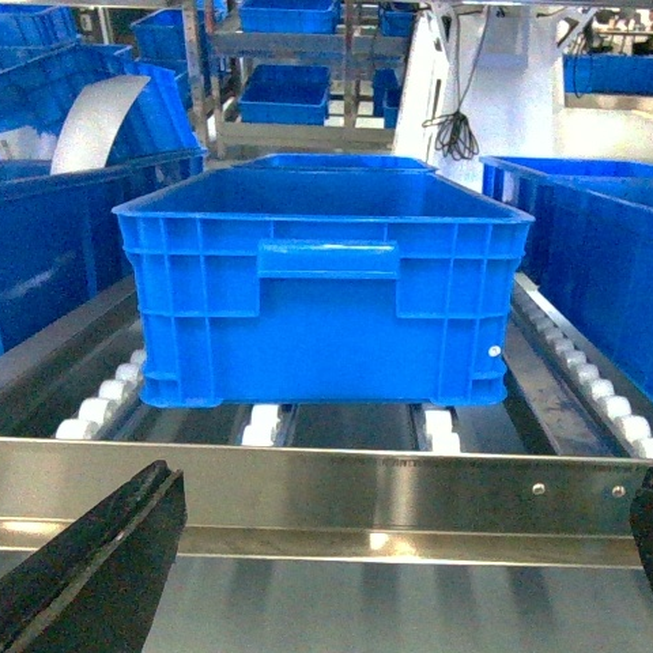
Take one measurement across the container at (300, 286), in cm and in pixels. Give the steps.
Physical size ≈ 29.1 cm
Edges: (138, 287), (512, 285)
Size in the image = √((512 - 138)² + (287 - 285)²) = 374 px
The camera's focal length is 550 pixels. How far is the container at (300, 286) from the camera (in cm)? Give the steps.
Distance = focal length × physical size / size in the image = 550 × 29.1 / 374 = 42.8 cm
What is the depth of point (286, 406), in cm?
48.9
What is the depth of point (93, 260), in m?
0.689
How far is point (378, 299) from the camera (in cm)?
43.1
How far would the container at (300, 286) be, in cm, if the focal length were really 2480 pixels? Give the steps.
Distance = focal length × physical size / size in the image = 2480 × 29.1 / 374 = 193.0 cm
